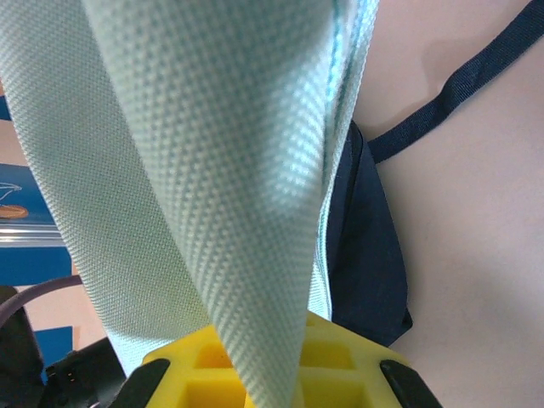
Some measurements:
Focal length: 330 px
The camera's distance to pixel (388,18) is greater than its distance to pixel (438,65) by 4.2 cm.
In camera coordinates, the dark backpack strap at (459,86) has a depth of 25.7 cm.
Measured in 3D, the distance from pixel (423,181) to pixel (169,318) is 24.6 cm.
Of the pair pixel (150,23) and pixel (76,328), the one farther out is pixel (76,328).
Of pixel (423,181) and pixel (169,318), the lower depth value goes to pixel (169,318).
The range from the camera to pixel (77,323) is 80.6 cm.
